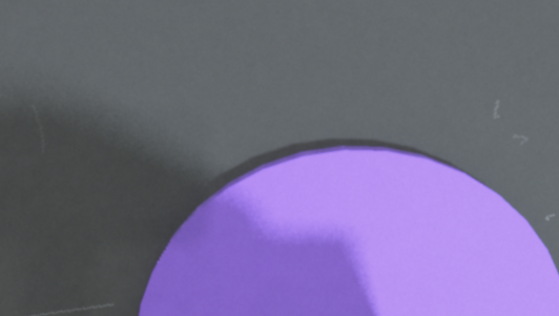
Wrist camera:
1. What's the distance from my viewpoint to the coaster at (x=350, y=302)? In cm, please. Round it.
11cm
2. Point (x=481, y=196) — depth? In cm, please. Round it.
11cm
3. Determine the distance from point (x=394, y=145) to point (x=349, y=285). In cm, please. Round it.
3cm
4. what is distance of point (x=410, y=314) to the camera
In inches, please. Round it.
5in
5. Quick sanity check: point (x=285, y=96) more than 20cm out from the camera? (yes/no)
no
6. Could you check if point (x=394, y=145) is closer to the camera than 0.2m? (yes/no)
yes
